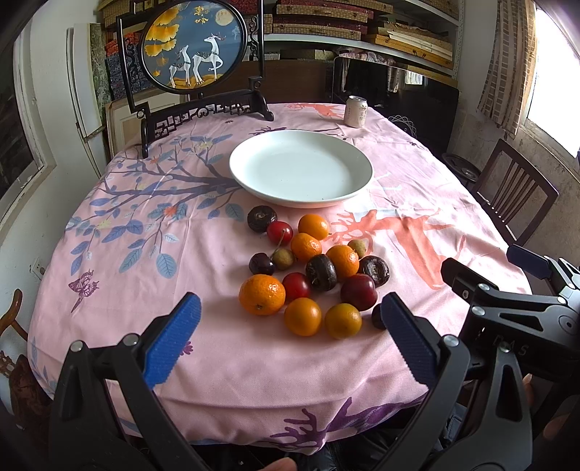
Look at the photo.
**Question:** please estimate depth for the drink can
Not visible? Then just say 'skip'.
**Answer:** approximately 0.557 meters

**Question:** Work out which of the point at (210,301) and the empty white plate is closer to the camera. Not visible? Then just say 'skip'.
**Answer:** the point at (210,301)

